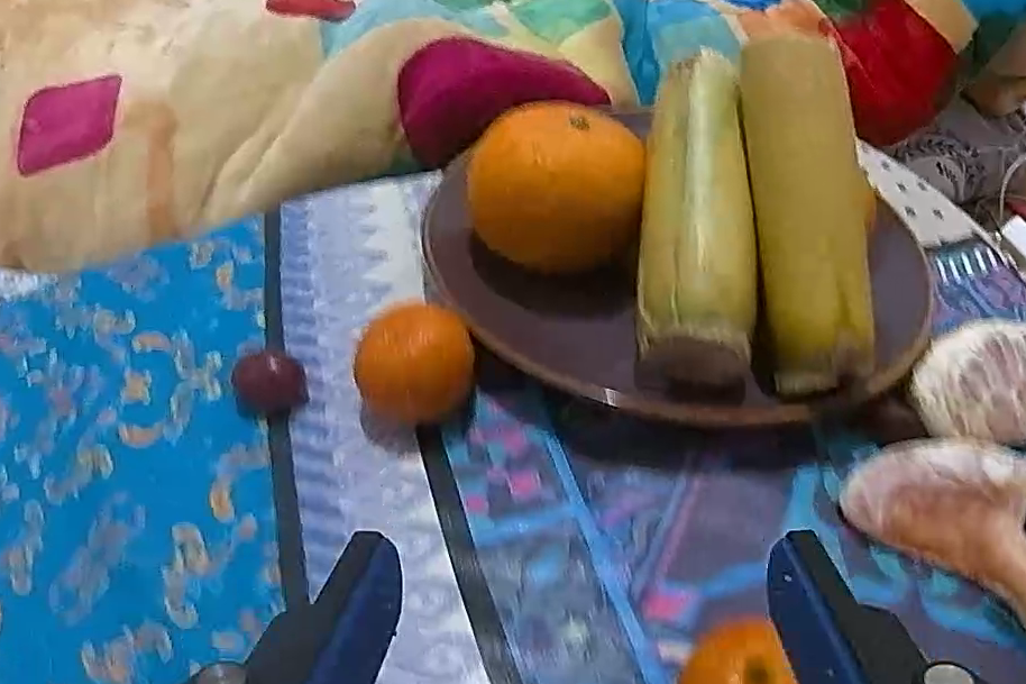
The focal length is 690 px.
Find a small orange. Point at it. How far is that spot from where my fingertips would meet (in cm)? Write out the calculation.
Where the fingertips would meet: at (586, 548), depth: about 13.1 cm
Small orange: at (413, 355), depth: about 19.2 cm
Ahead = object depth - fingertip depth = 19.2 - 13.1 = 6.1 cm
Right of the fingertips: about -4.9 cm
Down from the fingertips: about -3.8 cm
Straight-line distance = sqrt(ahead^2 + right^2 + down^2) = sqrt(6.1^2 + (-4.9)^2 + (-3.8)^2) = 8.7 cm
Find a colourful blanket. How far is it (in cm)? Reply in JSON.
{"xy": [138, 85], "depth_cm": 40.3}
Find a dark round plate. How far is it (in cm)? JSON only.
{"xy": [562, 329], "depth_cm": 22.8}
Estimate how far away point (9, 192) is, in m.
0.366
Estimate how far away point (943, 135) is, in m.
0.639
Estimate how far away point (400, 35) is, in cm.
41.7
